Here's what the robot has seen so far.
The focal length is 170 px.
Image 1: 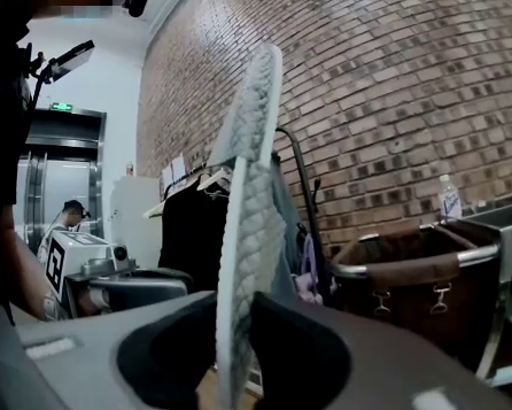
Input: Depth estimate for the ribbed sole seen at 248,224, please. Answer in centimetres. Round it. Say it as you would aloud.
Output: Nine centimetres.
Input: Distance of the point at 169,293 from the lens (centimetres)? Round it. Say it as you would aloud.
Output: Thirteen centimetres.
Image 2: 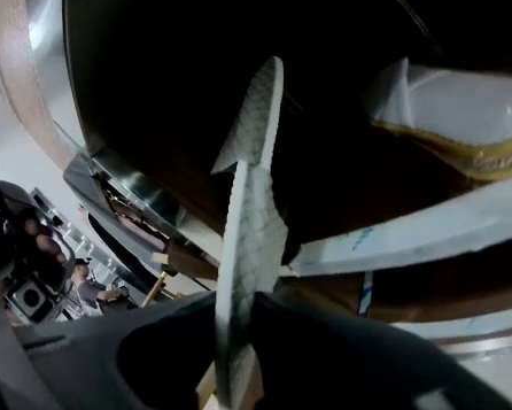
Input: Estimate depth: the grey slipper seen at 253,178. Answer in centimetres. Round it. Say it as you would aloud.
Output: Ten centimetres.
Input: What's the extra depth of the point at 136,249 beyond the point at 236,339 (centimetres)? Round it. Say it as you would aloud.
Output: Thirty-nine centimetres.
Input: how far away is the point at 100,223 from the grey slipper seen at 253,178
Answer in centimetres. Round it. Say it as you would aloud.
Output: Sixty-three centimetres.
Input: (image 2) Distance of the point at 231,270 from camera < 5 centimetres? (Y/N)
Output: N.
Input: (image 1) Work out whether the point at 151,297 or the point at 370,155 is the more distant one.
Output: The point at 370,155.
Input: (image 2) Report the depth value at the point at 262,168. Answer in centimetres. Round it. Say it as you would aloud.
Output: Ten centimetres.
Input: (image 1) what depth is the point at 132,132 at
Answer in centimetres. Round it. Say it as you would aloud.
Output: Two hundred twenty-eight centimetres.
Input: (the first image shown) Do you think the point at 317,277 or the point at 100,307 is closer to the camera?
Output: The point at 100,307.
